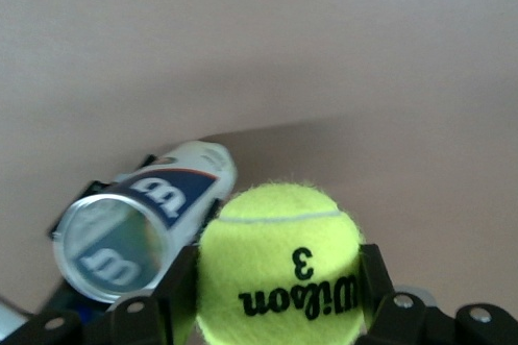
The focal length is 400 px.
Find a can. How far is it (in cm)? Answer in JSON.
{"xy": [120, 237], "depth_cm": 30.1}
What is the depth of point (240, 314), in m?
0.12
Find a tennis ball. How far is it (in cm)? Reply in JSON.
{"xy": [279, 257], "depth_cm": 12.7}
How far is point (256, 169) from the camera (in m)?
0.47
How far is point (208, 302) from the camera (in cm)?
13.2
